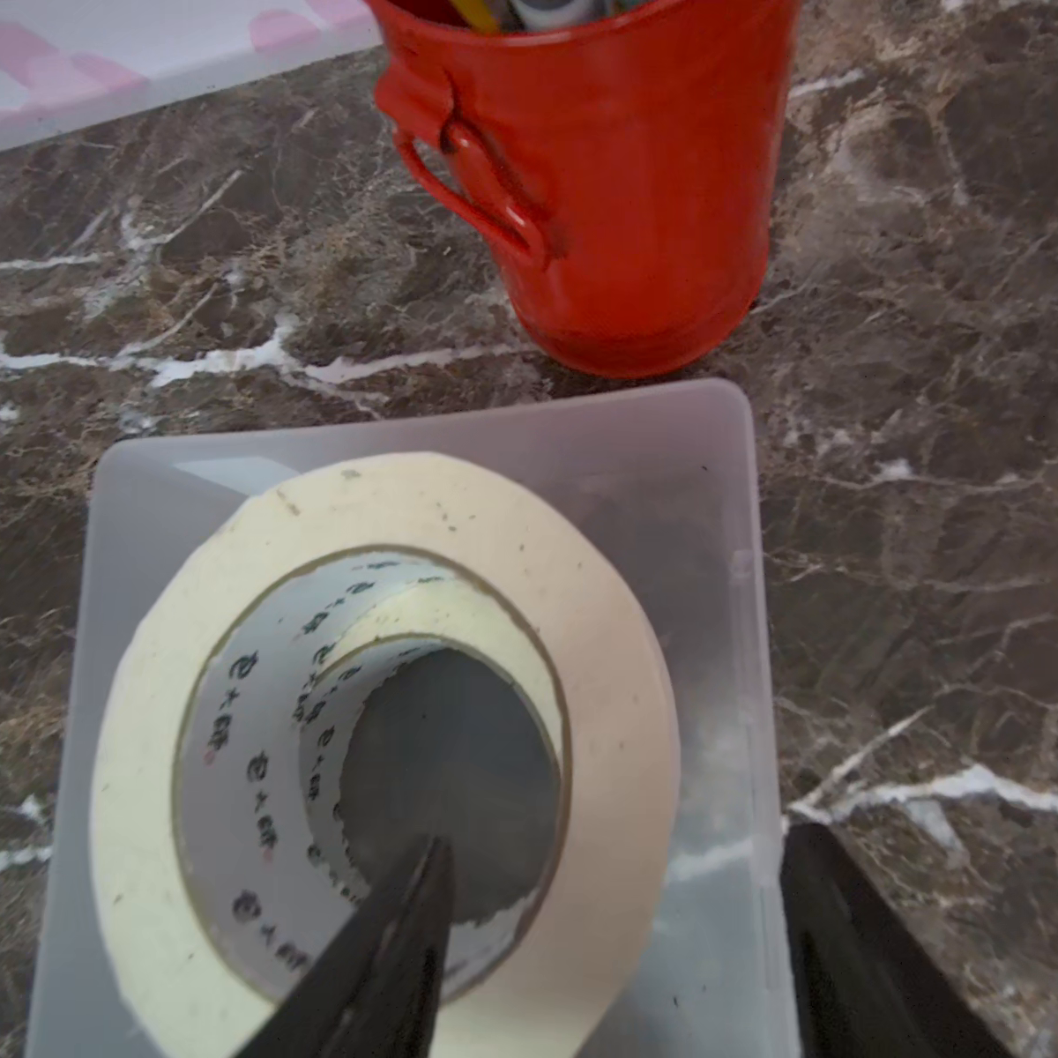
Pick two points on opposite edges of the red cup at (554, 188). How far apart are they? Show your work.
Actual size ≈ 8.7 cm
Opposite edges: (426, 188), (772, 188)
Size in the image = 772 - 426 = 346 px
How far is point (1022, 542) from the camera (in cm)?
17.5
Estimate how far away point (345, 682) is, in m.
0.17
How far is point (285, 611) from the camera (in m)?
0.13
